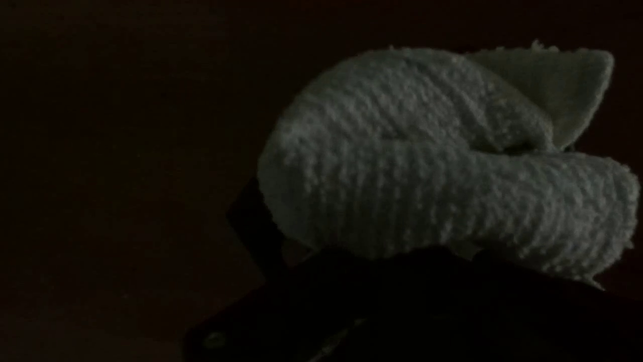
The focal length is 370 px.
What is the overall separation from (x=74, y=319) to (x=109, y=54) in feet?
0.900

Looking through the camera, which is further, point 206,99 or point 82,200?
point 82,200

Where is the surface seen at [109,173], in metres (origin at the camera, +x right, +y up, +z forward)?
(-0.189, 0.009, 0.325)

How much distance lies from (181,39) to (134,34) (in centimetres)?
3.9

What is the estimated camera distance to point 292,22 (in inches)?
10.31

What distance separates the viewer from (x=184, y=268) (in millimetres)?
341

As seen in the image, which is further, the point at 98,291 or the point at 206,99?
the point at 98,291

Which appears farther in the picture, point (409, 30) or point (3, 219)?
point (3, 219)

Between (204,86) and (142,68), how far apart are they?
0.171ft

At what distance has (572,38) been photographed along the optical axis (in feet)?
0.766

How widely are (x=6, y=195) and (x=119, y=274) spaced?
13.0 cm

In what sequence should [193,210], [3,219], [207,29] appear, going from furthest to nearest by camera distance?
[3,219], [193,210], [207,29]

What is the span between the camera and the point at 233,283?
33.6 cm

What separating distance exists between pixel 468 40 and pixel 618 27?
0.087m

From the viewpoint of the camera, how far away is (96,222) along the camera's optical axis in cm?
34.3

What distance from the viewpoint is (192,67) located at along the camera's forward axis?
284 mm

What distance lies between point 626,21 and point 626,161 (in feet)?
0.292

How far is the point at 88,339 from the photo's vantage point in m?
0.388

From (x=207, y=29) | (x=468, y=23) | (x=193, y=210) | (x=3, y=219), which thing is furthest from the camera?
(x=3, y=219)

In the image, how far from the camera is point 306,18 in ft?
0.850

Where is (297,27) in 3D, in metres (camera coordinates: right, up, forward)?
(-0.019, 0.110, 0.262)

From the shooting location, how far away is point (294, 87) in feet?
0.900

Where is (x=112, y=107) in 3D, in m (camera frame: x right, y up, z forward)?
(-0.175, 0.063, 0.306)
